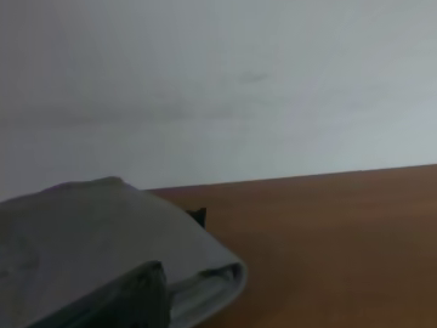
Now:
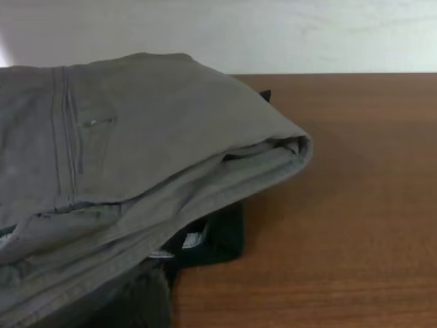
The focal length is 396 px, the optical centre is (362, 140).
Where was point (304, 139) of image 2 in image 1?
[237, 265]
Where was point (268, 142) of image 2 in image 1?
[201, 274]
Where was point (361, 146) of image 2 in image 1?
[298, 256]
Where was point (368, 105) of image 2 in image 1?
[304, 210]
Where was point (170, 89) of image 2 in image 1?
[99, 222]
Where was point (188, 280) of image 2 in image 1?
out of view
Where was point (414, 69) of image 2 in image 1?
[347, 169]
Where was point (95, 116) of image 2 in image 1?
[12, 262]
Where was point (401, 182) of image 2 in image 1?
[338, 291]
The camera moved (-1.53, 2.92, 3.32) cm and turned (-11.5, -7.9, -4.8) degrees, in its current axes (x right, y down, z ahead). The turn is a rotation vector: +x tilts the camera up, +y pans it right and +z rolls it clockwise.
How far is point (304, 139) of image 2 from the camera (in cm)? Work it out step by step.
In image 1: (237, 265)
Lens distortion: small
With the camera's turn undone = (237, 265) rotated by (11.5, 7.9, 4.8) degrees = (293, 171)
Parallax in y = 171 − 139 = 32 px
Pixels from centre = 171 − 140 = 31 px
Depth = (focal length × move down − pixels from centre × move ahead) / parallax = (396 × 2.92 − 31 × 3.32) / 32 = (1156.32 − 102.92) / 32 = 1053.4 / 32 = 32.9 cm
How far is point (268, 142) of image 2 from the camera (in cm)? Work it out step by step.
In image 1: (201, 274)
Lens distortion: small
With the camera's turn undone = (201, 274) rotated by (11.5, 7.9, 4.8) degrees = (260, 176)
Parallax in y = 176 − 142 = 34 px
Pixels from centre = 176 − 140 = 36 px
Depth = (focal length × move down − pixels from centre × move ahead) / parallax = (396 × 2.92 − 36 × 3.32) / 34 = (1156.32 − 119.52) / 34 = 1036.8 / 34 = 30.5 cm
